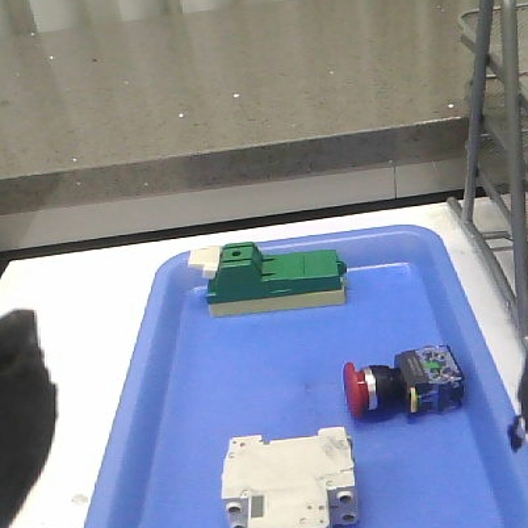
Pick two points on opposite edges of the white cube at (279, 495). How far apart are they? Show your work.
Actual size: about 7.3 cm
Endpoints: (224, 500), (354, 489)
Size in the image = sqrt((354 - 224)^2 + (500 - 489)^2) = 130 px
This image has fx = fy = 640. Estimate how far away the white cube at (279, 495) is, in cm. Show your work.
Depth = focal length * actual size / size in the image = 640 * 7.3 / 130 = 35.9 cm
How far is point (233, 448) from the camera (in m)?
0.391
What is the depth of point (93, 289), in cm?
62.3
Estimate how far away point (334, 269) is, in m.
0.545
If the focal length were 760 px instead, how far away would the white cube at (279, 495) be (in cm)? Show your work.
Depth = focal length * actual size / size in the image = 760 * 7.3 / 130 = 42.7 cm
